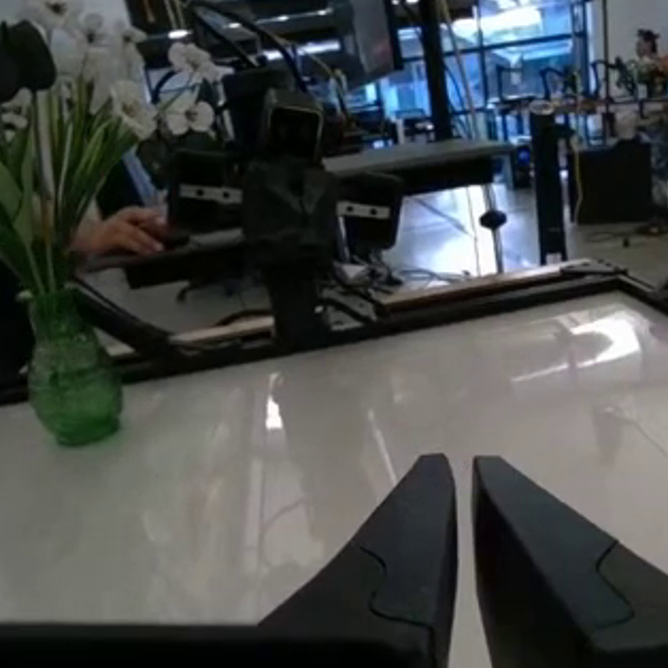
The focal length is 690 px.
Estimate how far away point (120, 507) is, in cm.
49.0
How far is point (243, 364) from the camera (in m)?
0.744
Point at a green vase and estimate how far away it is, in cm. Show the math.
Location: (75, 381)
Opposite edges: (43, 296), (92, 442)
Size in the image = √((92 − 43)² + (442 − 296)²) = 154 px
True size ≈ 13.3 cm
Distance = focal length × true size ÷ size in the image = 690 × 13.3 ÷ 154 = 59.6 cm
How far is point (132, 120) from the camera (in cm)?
52.5
